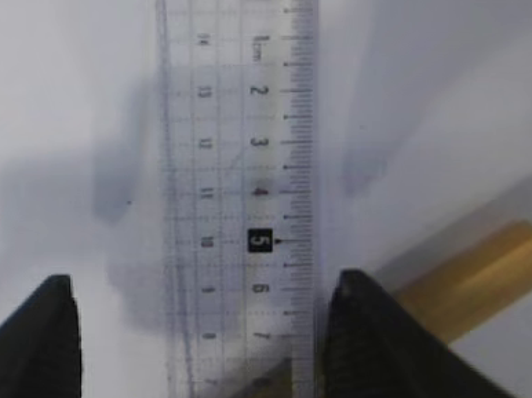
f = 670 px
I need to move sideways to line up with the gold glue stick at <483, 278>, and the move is 57 millimeters right.
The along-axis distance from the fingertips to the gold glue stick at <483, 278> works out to 14 millimeters.
